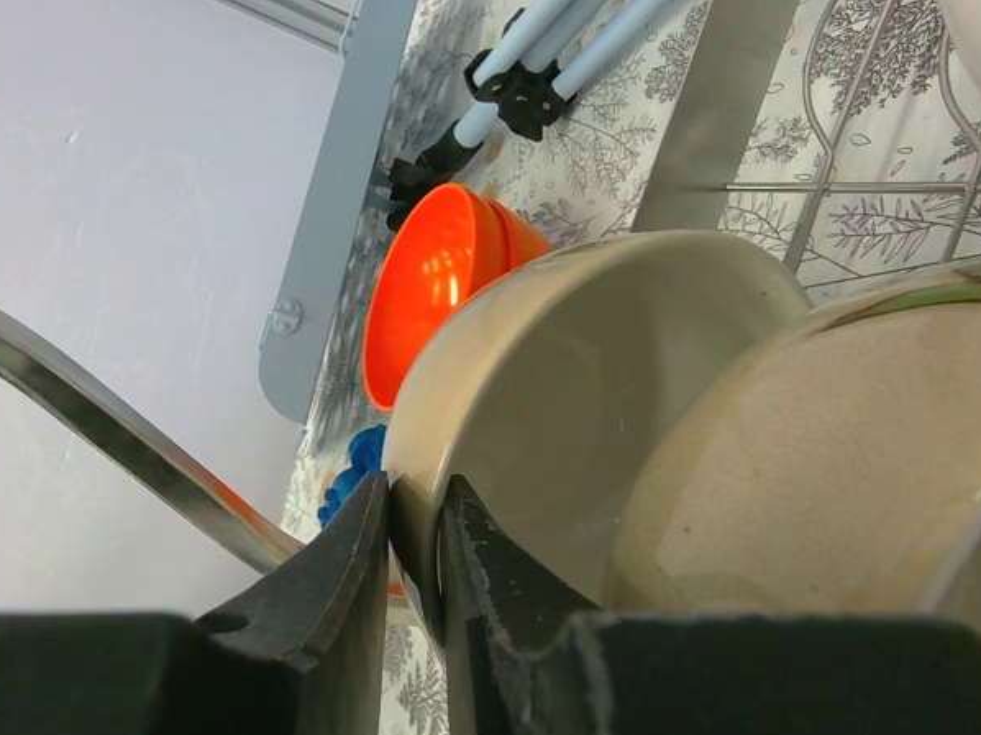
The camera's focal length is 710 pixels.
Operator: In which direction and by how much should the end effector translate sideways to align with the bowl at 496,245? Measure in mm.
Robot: 34 millimetres right or so.
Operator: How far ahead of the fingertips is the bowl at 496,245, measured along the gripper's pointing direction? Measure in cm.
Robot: Approx. 16.3 centimetres.
